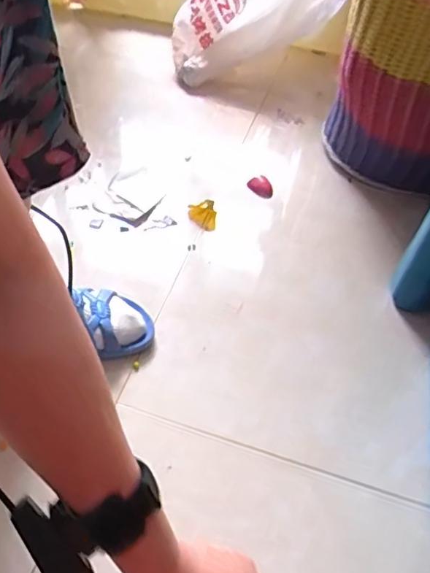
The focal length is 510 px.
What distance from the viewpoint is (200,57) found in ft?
3.390

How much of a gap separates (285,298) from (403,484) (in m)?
0.263

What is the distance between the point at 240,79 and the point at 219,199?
15.05 inches

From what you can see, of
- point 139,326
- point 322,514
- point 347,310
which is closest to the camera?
point 322,514

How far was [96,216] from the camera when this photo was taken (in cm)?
79.1

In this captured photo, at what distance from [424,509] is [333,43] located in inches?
35.83

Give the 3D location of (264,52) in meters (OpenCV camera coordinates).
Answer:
(0.085, -0.437, 1.082)

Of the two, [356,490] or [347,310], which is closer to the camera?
[356,490]

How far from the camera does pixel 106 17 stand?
4.210ft

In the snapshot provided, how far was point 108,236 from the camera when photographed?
0.772m

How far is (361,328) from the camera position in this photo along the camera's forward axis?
68.3 cm

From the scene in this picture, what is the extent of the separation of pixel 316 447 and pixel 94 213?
47.5 centimetres

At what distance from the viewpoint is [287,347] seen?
2.133 ft

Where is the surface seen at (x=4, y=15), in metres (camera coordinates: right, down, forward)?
(-0.148, -0.186, 0.365)

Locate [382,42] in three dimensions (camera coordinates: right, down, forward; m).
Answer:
(0.205, -0.302, 0.745)

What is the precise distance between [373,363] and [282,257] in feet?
0.614

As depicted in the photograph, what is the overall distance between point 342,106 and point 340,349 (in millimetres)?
392

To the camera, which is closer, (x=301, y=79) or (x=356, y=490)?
(x=356, y=490)

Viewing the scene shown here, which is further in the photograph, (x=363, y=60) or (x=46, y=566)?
(x=363, y=60)

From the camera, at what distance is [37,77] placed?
409 mm

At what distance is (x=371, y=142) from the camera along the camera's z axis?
839 mm

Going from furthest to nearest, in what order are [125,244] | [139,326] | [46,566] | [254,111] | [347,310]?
[254,111] → [125,244] → [347,310] → [139,326] → [46,566]

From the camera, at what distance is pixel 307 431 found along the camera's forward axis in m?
0.576
